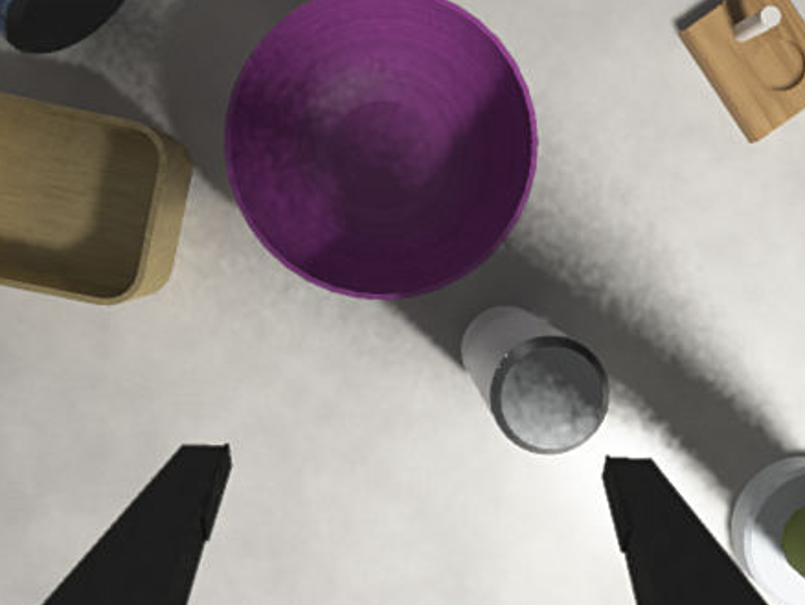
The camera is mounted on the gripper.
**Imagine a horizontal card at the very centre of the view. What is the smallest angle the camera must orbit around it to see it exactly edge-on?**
84 degrees.

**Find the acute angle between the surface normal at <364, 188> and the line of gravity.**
0 degrees.

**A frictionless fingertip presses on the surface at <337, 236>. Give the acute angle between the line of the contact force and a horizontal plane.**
45 degrees.

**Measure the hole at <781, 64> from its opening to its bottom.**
4 mm.

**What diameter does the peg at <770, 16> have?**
11 mm.

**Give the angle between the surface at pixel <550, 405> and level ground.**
0 degrees.

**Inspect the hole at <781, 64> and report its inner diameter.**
31 mm.

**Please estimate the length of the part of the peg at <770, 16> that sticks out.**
34 mm.

